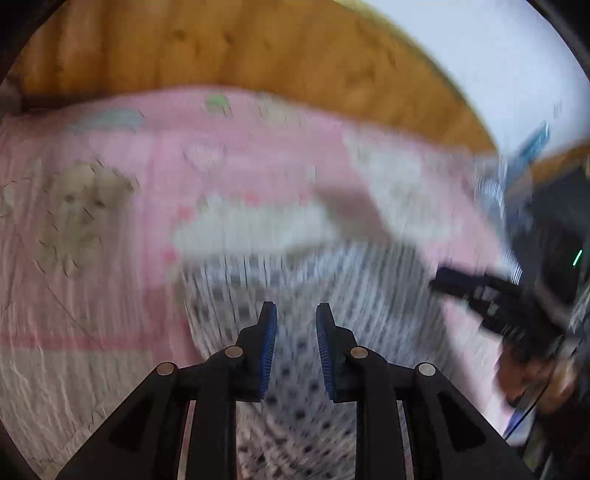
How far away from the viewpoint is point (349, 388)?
6.3 centimetres

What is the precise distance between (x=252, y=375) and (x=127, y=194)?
19.5 cm

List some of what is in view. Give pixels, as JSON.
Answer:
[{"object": "white wall", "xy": [479, 55]}]

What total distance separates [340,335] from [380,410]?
41mm

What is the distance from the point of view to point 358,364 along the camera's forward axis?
0.069m

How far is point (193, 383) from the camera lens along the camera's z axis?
61 millimetres

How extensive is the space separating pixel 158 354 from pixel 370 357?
0.138m

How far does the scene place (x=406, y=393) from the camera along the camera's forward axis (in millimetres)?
60

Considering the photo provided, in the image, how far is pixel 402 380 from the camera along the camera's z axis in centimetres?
6.3

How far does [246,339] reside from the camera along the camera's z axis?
0.087 m

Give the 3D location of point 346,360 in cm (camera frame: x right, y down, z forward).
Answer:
(1.9, 4.0, 7.4)

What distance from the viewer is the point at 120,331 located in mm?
121

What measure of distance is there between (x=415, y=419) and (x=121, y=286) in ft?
0.631

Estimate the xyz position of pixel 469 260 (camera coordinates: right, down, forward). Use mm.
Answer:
(365, 25, 373)

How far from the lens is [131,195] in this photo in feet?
0.544
